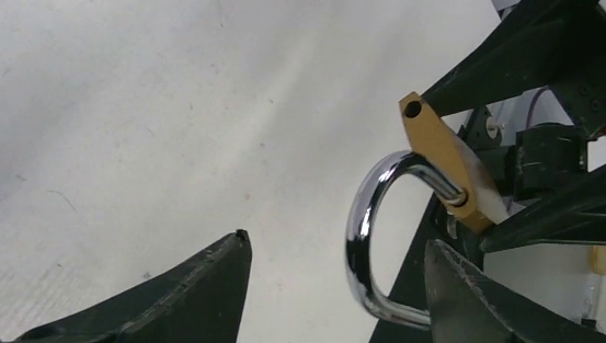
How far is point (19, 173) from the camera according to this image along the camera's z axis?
278 mm

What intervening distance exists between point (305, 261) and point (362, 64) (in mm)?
204

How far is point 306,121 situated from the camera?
1.376 feet

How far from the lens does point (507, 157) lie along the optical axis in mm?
524

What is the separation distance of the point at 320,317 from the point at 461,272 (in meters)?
0.32

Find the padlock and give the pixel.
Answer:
[443, 159]

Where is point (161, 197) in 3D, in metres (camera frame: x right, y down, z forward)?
(-0.094, 0.018, 0.330)

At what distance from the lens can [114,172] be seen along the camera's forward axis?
1.021 ft

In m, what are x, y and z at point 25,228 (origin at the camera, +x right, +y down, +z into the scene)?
(-0.153, 0.032, 0.278)

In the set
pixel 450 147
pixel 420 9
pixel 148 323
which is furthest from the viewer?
pixel 420 9

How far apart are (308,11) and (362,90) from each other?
0.09 metres

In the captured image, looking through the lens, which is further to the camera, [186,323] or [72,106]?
[72,106]

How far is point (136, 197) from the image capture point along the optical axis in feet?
1.05

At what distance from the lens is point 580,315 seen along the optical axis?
2.663 feet

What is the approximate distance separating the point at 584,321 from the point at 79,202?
2.823 feet

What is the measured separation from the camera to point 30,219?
280 millimetres

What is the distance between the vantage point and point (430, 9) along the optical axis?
55.9 cm

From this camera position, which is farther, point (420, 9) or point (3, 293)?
point (420, 9)
